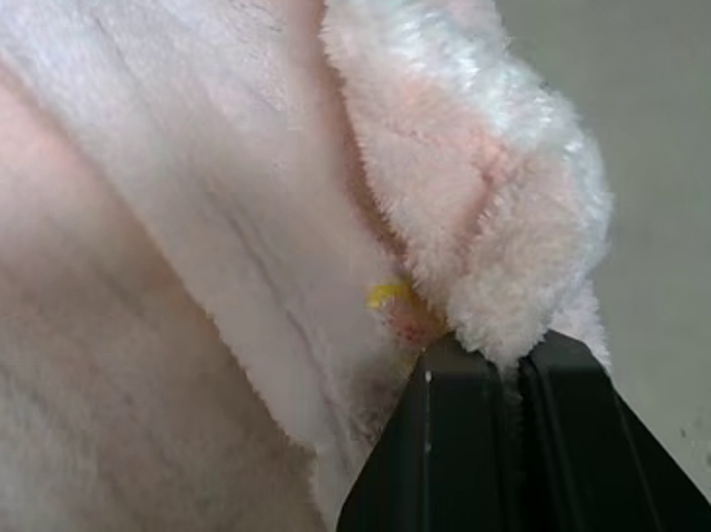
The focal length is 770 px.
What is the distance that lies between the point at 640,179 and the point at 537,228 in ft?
0.128

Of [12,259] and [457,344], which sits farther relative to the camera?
[12,259]

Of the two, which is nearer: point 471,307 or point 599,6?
point 471,307

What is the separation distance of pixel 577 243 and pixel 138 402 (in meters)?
0.059

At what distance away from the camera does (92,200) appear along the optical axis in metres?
0.108

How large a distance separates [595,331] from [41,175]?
79mm

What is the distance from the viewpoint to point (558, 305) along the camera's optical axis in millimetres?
86

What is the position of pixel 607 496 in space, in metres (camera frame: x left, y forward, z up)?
(-0.021, 0.062, -0.019)

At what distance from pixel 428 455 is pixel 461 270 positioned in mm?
28

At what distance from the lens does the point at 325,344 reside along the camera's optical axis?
0.094 m

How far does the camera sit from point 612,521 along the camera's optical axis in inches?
2.38

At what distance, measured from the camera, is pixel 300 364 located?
0.094 m

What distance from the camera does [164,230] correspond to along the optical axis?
0.341 ft

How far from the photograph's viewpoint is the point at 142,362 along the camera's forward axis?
0.102 m

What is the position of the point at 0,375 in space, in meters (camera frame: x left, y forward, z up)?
(0.047, 0.104, -0.015)

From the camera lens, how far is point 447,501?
62mm

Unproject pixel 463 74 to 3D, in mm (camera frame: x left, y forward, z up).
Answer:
(-13, 94, 24)

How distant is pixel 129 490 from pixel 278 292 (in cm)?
3.1

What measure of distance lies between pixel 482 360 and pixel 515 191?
22 mm

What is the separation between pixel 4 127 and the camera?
4.45 inches

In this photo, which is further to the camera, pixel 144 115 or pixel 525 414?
pixel 144 115
